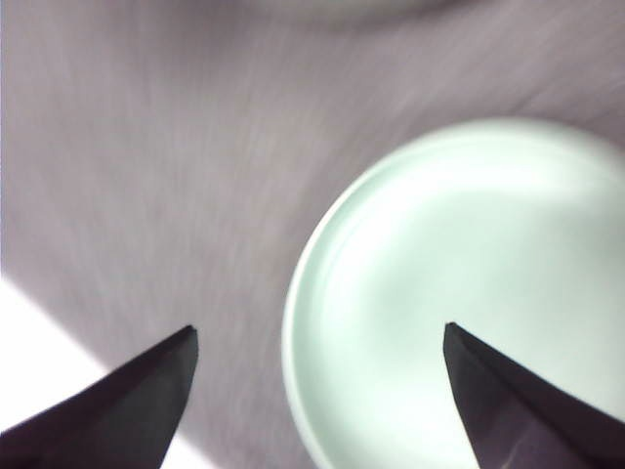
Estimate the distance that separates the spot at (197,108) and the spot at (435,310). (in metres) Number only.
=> 0.167
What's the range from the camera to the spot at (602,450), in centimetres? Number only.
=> 6.8
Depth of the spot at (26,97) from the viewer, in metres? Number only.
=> 0.249
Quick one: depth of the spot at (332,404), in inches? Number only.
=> 8.9
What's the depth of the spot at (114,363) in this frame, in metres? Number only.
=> 0.242
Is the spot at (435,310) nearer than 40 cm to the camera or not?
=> Yep.
